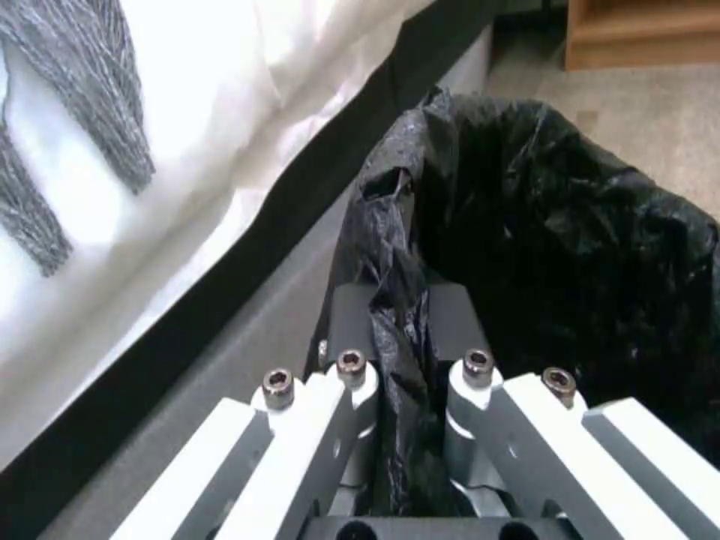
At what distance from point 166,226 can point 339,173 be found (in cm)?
25.6

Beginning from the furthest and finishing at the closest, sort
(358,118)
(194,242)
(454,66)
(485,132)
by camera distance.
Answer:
(454,66), (358,118), (194,242), (485,132)

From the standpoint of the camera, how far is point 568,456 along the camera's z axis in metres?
0.067

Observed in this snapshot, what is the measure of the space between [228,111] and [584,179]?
222 mm

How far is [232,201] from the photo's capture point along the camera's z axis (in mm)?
281

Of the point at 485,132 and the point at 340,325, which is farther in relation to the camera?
the point at 485,132

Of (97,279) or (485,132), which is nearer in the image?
(485,132)

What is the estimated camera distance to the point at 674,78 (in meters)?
0.835

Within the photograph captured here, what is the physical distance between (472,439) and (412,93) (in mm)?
539

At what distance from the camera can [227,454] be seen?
0.075 m

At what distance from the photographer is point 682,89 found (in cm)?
80.0

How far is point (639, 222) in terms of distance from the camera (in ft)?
0.583

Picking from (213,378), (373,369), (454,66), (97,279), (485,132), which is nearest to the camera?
(373,369)

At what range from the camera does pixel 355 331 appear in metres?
0.107

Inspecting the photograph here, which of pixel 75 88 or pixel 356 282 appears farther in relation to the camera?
pixel 75 88

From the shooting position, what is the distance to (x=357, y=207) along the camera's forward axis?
0.134 m

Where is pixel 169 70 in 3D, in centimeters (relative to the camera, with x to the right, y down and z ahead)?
(-11.4, -9.2, 21.7)

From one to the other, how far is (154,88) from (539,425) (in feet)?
0.760

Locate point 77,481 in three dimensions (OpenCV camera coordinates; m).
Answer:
(-0.214, 0.116, 0.276)

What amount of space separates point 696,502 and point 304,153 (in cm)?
37.8

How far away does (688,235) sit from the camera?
169mm

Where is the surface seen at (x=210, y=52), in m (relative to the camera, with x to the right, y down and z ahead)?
(-0.098, -0.108, 0.238)

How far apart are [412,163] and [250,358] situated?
299 millimetres
